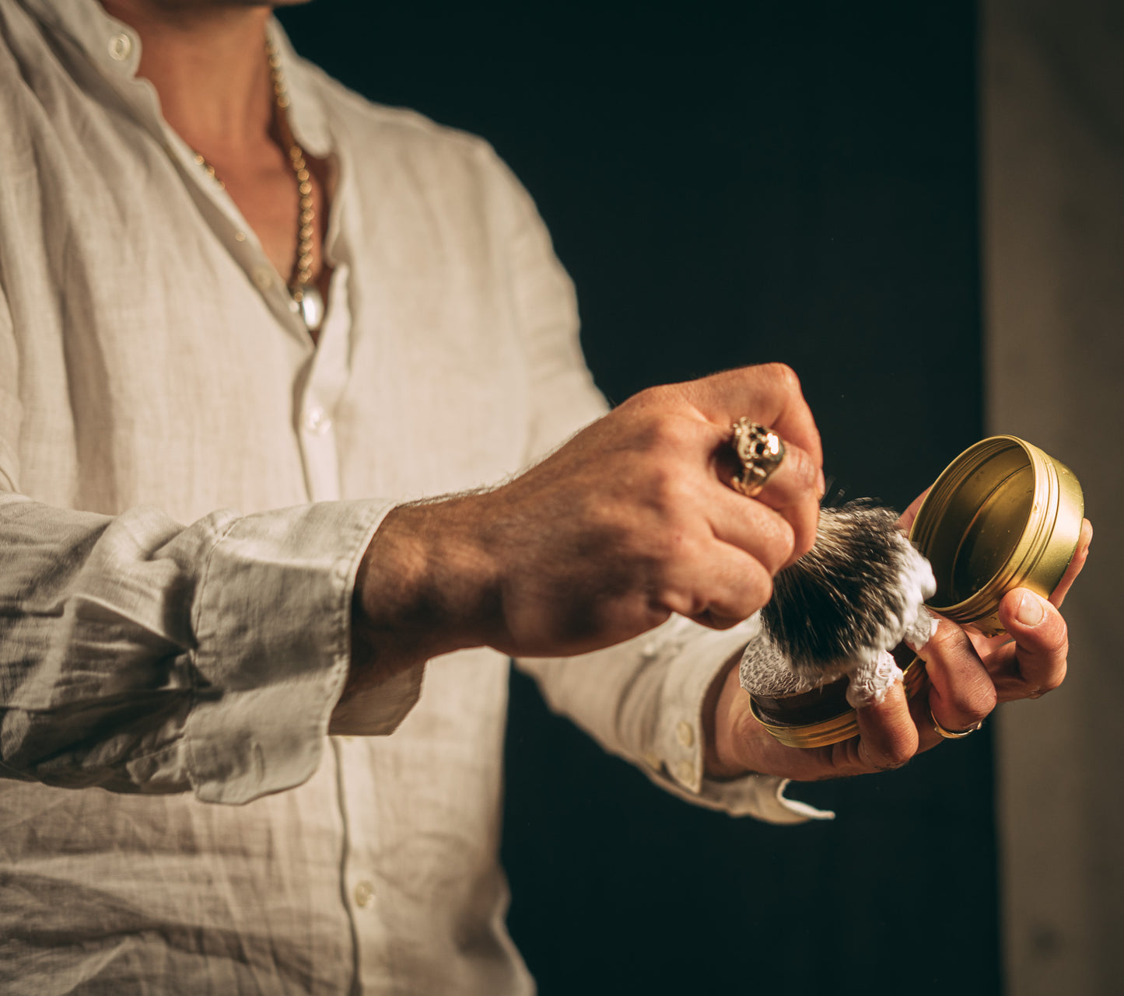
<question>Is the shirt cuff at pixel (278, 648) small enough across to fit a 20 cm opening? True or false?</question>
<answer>True.</answer>
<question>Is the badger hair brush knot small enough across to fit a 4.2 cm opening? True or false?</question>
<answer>False.</answer>
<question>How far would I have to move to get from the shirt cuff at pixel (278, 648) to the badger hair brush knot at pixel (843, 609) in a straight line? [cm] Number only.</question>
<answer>22.8</answer>
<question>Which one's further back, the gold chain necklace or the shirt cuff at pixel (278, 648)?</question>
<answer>gold chain necklace</answer>
